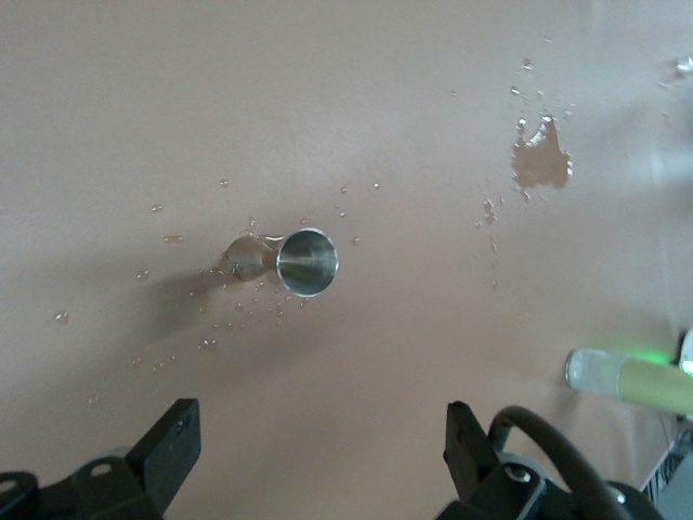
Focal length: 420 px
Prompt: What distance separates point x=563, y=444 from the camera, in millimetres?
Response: 106 mm.

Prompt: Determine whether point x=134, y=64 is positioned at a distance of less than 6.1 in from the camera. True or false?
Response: False.

